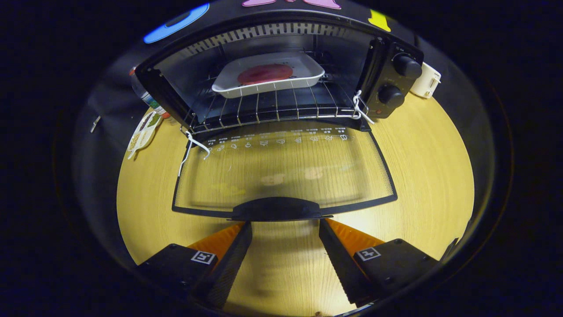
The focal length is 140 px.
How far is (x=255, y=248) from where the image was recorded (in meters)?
0.141

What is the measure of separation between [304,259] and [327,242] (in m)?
0.058

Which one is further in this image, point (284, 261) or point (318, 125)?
point (318, 125)

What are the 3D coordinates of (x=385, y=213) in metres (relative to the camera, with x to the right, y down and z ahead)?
(0.135, 0.082, 0.141)

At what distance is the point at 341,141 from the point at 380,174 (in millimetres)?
78

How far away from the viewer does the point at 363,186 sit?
0.159 meters

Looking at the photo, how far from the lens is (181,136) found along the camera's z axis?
215mm

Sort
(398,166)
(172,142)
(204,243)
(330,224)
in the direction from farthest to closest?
(172,142), (398,166), (330,224), (204,243)

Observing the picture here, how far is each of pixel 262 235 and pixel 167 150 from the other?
0.249m

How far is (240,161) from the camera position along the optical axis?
0.604 feet

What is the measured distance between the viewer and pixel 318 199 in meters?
0.159

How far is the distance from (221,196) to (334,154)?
16.2 cm

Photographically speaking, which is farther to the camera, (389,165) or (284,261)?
(389,165)

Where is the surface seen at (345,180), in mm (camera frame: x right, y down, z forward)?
(75, 28, 164)

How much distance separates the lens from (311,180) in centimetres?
16.8

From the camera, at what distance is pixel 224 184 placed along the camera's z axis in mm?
174

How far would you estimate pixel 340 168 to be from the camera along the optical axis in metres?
0.170
